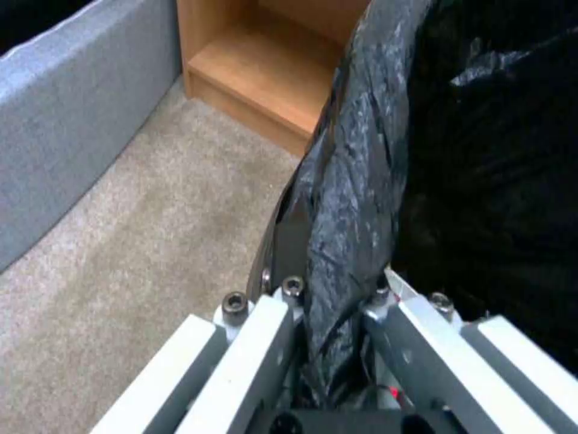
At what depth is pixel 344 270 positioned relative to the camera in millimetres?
96

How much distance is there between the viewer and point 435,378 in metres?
0.07

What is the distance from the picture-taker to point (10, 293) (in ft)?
1.33

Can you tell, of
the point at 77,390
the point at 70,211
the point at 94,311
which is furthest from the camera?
the point at 70,211

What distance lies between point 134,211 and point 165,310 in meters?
0.15

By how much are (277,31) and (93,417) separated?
0.68 m

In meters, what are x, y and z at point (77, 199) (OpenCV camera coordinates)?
(-0.354, -0.019, 0.486)

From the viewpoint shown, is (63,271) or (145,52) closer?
(63,271)

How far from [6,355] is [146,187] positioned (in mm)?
257

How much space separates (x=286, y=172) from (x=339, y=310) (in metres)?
0.51

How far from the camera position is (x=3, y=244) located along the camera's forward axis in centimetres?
40.1

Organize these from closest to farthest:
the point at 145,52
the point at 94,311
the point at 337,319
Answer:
the point at 337,319 → the point at 94,311 → the point at 145,52

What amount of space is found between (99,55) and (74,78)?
50mm

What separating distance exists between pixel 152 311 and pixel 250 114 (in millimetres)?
351

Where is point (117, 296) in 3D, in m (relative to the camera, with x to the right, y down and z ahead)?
(-0.252, 0.090, 0.428)

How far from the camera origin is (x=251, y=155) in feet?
2.00

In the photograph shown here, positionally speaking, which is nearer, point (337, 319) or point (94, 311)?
point (337, 319)

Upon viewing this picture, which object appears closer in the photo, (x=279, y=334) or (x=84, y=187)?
(x=279, y=334)

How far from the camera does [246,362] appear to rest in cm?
7.2

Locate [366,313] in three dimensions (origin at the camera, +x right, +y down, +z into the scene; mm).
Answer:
(26, 25, 98)

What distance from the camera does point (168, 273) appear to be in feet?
1.50

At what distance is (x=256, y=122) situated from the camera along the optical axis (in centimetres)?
62.7

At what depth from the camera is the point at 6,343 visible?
37.6 cm
